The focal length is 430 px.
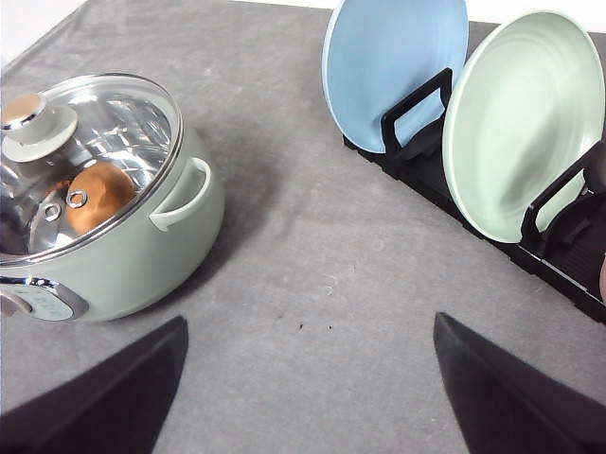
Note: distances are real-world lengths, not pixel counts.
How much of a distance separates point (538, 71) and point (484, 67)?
3.14 inches

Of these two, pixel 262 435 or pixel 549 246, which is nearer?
pixel 262 435

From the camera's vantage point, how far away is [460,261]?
42.9 cm

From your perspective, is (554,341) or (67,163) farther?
(67,163)

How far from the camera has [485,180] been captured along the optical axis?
395 mm

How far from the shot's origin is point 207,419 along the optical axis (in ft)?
1.245

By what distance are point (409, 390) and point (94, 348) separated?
316mm

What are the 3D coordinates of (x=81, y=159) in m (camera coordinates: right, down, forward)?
(-0.272, -0.079, 0.511)

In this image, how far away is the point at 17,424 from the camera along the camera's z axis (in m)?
0.071

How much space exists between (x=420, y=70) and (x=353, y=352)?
32.8 cm

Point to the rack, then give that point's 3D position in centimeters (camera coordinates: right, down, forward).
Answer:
[568, 256], at (24.3, 2.9, 40.6)

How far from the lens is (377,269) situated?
43.8 cm

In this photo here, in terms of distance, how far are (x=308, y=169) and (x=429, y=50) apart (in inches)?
7.72

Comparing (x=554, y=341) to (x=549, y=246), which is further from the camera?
(x=549, y=246)

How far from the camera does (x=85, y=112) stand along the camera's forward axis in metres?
0.485

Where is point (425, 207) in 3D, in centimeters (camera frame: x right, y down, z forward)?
(12.6, -2.0, 47.3)

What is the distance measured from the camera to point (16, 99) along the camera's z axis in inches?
14.78

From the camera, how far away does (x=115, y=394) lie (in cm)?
8.4
